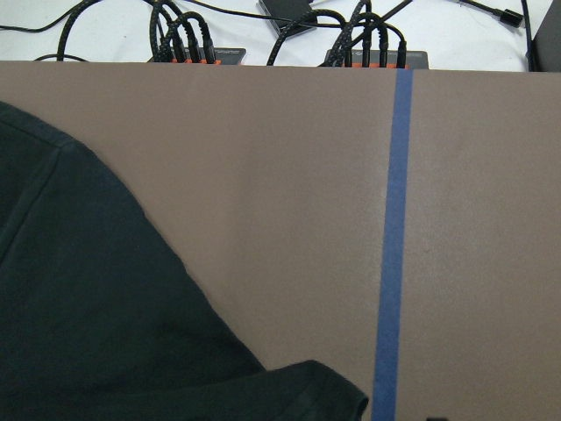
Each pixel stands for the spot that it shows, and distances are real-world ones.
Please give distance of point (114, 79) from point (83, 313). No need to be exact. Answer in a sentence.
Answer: Taking depth into account, point (114, 79) and point (83, 313) are 0.17 meters apart.
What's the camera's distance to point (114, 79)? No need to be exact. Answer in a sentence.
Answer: The range from the camera to point (114, 79) is 0.29 meters.
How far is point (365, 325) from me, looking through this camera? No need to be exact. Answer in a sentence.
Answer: The camera is separated from point (365, 325) by 0.19 meters.
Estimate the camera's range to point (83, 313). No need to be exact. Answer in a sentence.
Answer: From the viewpoint of this photo, point (83, 313) is 0.21 meters away.
